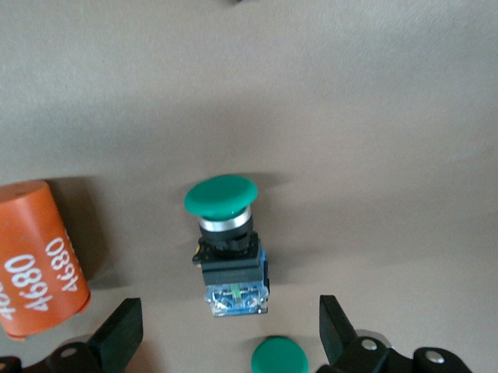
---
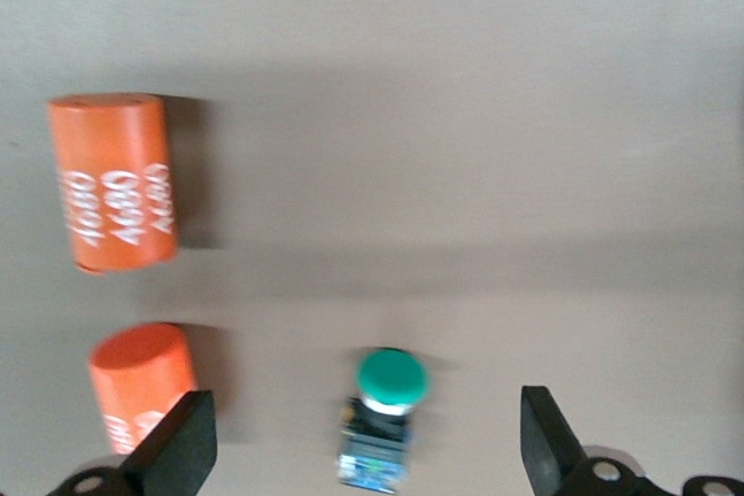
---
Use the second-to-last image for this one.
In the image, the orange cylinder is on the left.
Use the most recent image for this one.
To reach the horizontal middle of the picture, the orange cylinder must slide right.
